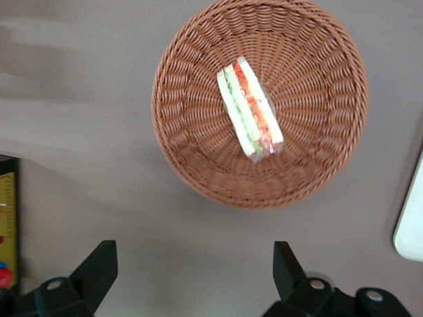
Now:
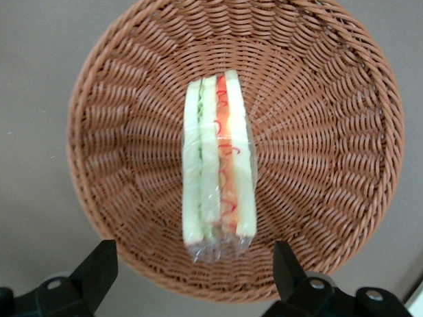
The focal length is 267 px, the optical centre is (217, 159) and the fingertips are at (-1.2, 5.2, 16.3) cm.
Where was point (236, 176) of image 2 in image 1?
[263, 114]
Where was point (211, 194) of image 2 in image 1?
[252, 127]
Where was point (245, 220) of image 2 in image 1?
[275, 134]
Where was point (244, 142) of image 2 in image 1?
[262, 95]
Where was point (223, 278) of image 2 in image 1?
[276, 192]
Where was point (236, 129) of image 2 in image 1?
[254, 89]
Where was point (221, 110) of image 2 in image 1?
[242, 82]
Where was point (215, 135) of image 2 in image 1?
[244, 97]
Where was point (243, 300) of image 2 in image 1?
[294, 199]
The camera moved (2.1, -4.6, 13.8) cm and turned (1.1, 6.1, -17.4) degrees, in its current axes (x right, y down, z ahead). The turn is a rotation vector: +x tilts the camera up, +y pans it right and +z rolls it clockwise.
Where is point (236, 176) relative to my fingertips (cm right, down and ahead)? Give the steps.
Match in image 1: (263, 114)
Lens distortion: small
With the camera's turn undone = (263, 114) rotated by (-1.1, -6.1, 17.4) degrees = (245, 131)
Shift in y = 131 - 176 = -45 px
Pixels from centre = 131 - 159 = -28 px
Depth = (focal length · move down - pixels from centre · move ahead) / shift = (267 · (-4.6) - (-28) · 13.8) / (-45) = (-1228.2 - (-386.4)) / (-45) = -841.8 / (-45) = 18.7 cm
Right of the camera = (x - centre x) · depth / focal length = (236 - 217) · 18.7 / 267 = 1.3 cm
Down from the camera = (y - centre y) · depth / focal length = (176 - 159) · 18.7 / 267 = 1.2 cm
From the fingertips = (right, down, depth) - fingertips = (1.3, 1.2, 18.7) - (-1.2, 5.2, 16.3) = (2.5, -4.0, 2.4) cm
Between the fingers? no
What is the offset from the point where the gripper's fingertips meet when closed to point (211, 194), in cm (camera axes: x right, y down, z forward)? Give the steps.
Match in image 1: (252, 127)
Lens distortion: small
With the camera's turn undone = (252, 127) rotated by (-1.1, -6.1, 17.4) degrees = (231, 140)
Shift in y = 140 - 194 = -54 px
Pixels from centre = 140 - 159 = -19 px
Depth = (focal length · move down - pixels from centre · move ahead) / shift = (267 · (-4.6) - (-19) · 13.8) / (-54) = (-1228.2 - (-262.2)) / (-54) = -966 / (-54) = 17.9 cm
Right of the camera = (x - centre x) · depth / focal length = (211 - 217) · 17.9 / 267 = -0.4 cm
Down from the camera = (y - centre y) · depth / focal length = (194 - 159) · 17.9 / 267 = 2.3 cm
From the fingertips = (right, down, depth) - fingertips = (-0.4, 2.3, 17.9) - (-1.2, 5.2, 16.3) = (0.8, -2.9, 1.6) cm
Between the fingers? no
